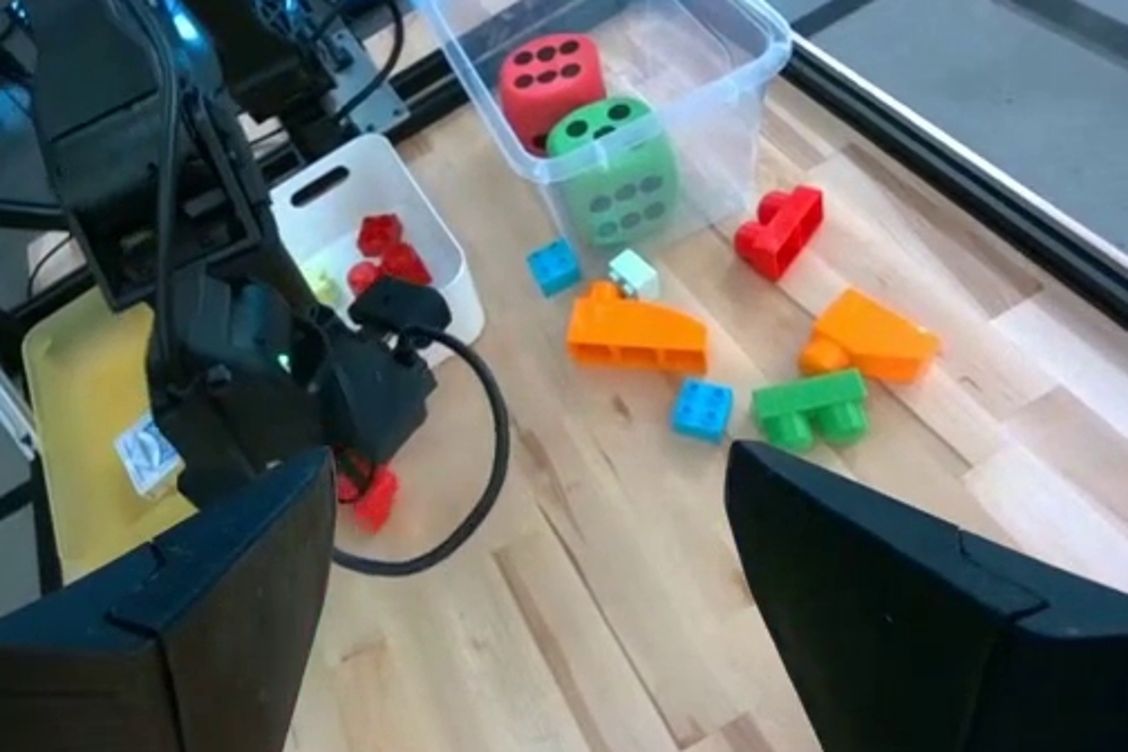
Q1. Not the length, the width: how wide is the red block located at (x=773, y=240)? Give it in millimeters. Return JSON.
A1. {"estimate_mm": 42}

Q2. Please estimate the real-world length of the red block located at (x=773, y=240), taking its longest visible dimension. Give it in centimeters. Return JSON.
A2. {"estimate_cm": 6.8}

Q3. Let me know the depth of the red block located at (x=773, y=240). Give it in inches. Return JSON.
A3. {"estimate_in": 19.8}

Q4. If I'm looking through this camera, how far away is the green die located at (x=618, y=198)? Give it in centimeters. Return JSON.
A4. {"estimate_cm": 49.7}

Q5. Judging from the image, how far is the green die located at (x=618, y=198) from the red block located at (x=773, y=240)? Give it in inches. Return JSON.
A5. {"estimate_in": 4.4}

